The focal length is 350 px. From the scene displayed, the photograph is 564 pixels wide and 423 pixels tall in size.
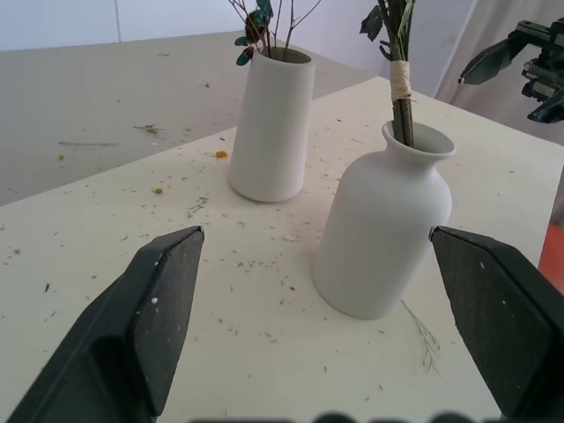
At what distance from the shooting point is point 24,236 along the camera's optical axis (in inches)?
10.54

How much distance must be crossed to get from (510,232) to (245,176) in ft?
1.001

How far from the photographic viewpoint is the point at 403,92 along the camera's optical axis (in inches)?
8.39

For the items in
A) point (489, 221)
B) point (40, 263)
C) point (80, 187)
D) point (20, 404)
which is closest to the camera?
point (20, 404)

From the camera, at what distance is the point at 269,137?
0.310 metres

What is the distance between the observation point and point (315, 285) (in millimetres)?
279

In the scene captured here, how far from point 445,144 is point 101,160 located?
1.070 ft

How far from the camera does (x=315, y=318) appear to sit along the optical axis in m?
0.257

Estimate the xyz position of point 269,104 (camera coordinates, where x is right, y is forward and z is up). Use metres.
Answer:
(-0.011, 0.294, 0.093)

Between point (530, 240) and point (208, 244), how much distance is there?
0.352 meters

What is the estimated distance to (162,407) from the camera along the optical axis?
0.228 feet

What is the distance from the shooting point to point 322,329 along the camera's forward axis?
0.824 ft

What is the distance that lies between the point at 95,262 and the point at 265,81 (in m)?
0.195

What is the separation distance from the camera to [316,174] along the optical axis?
41.4 cm

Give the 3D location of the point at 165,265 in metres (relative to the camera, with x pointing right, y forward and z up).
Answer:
(-0.025, 0.074, -0.011)

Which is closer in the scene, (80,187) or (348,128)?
(80,187)

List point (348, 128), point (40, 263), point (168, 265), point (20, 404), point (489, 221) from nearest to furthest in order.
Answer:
point (20, 404), point (168, 265), point (40, 263), point (489, 221), point (348, 128)

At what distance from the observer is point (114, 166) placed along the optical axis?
0.358 metres

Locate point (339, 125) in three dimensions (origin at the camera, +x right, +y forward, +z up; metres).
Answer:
(0.089, 0.535, 0.136)

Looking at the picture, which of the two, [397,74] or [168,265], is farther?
[397,74]

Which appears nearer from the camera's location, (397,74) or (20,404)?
(20,404)

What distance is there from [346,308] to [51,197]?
0.271 meters

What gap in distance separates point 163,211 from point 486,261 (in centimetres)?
28.7
